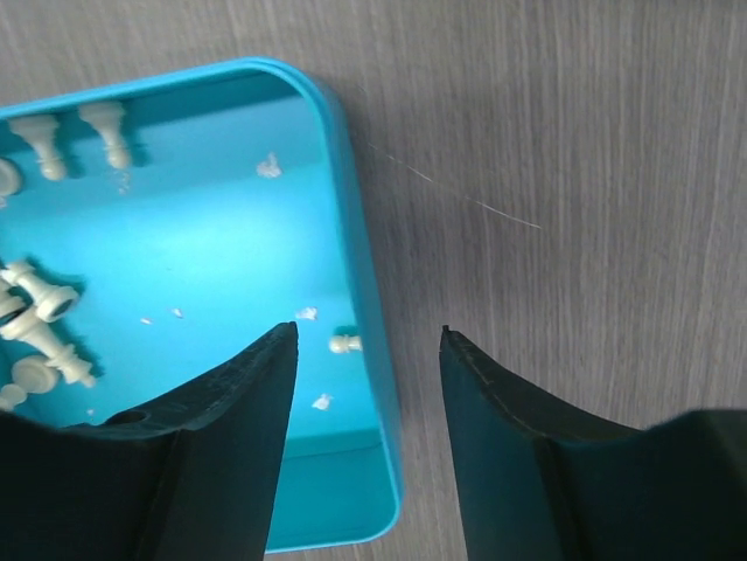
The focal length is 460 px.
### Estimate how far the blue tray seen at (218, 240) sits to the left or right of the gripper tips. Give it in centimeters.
Seen from the wrist camera, the blue tray seen at (218, 240) is offset from the fingertips by 6.6 cm to the left.

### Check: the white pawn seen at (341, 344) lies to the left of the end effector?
Yep

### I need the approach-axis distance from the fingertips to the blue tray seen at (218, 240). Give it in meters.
The fingertips would draw level with the blue tray seen at (218, 240) after a forward move of 0.058 m.

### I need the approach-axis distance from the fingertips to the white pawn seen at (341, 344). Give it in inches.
The gripper's remaining advance to be level with the white pawn seen at (341, 344) is 1.1 in.

